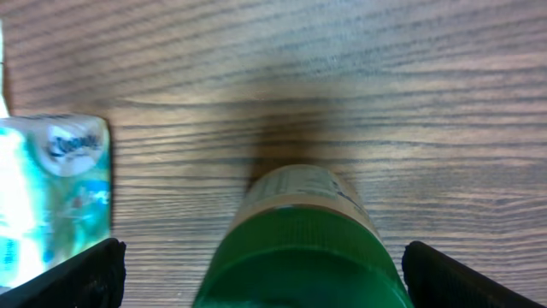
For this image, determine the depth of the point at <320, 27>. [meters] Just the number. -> 0.136
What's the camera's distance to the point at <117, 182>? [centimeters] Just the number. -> 16.3
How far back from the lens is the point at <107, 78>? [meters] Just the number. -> 0.151
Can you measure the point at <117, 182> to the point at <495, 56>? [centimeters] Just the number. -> 21.1
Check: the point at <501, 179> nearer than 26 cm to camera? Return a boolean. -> true
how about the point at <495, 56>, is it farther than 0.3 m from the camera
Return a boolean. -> false
